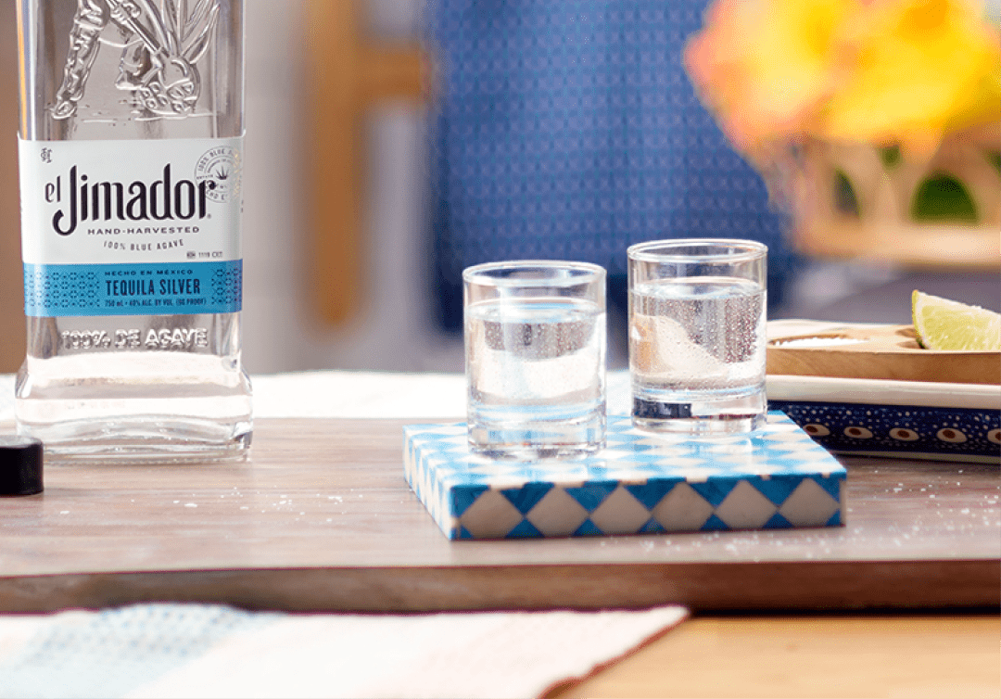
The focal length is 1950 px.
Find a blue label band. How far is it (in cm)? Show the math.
Pixel: (133, 289)
Opposite edges: (24, 291), (242, 287)
Size in pixels = √((242 - 24)² + (291 - 287)²) = 218 px
True size ≈ 7.8 cm
Depth = focal length · true size / size in pixels = 1950 · 7.8 / 218 = 69.8 cm
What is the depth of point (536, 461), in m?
0.618
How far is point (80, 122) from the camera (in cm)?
69.4
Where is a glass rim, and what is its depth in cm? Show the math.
Pixel: (545, 264)
Opposite edges: (462, 273), (607, 272)
Size in pixels = √((607 - 462)² + (273 - 272)²) = 145 px
True size ≈ 4.6 cm
Depth = focal length · true size / size in pixels = 1950 · 4.6 / 145 = 61.9 cm
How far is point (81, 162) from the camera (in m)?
0.688
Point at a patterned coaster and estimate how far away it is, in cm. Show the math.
Pixel: (628, 484)
Opposite edges: (412, 487), (845, 477)
Size in pixels = √((845 - 412)² + (487 - 477)²) = 433 px
True size ≈ 13.3 cm
Depth = focal length · true size / size in pixels = 1950 · 13.3 / 433 = 59.9 cm
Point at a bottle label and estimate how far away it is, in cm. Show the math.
Pixel: (132, 227)
Opposite edges: (21, 227), (239, 225)
Size in pixels = √((239 - 21)² + (227 - 225)²) = 218 px
True size ≈ 7.8 cm
Depth = focal length · true size / size in pixels = 1950 · 7.8 / 218 = 69.8 cm
